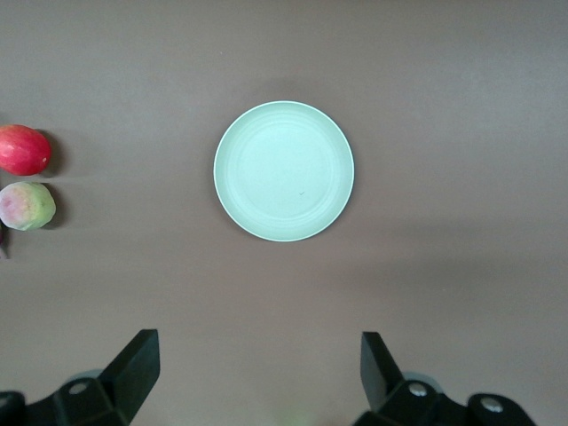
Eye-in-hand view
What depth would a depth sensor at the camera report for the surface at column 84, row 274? 61.3 cm
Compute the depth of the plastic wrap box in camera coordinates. I can't spot any plastic wrap box.
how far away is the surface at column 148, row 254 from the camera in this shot 60.5 cm
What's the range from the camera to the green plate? 57.1 cm
